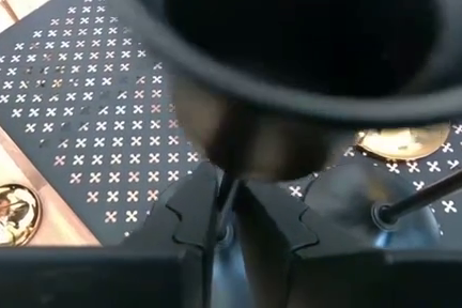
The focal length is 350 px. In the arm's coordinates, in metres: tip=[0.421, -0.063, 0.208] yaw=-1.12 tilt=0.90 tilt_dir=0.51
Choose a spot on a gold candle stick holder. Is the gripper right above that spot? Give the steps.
Gold candle stick holder: pixel (407, 142)
Spot straight below the gripper: (224, 235)
Error right in the picture ≈ 0.104 m
Error up in the picture ≈ 0.047 m
Picture right, in the arm's axes = (cos(yaw), sin(yaw)) = (cos(-1.12), sin(-1.12)) = (0.436, -0.900)
Picture up, in the arm's axes = (-sin(yaw), cos(yaw)) = (0.900, 0.436)
Move = error right × picture right + error up × picture up = 0.104 × (0.436, -0.900) + 0.047 × (0.900, 0.436) = (0.088, -0.073) m
Target = tip + move = (0.421, -0.063) + (0.088, -0.073) = (0.509, -0.136) m
Distance to move = √(0.088² + (-0.073)²) = 0.114 m
Lined up (within 0.02 m)? 0.114 ≥ 0.02, so no
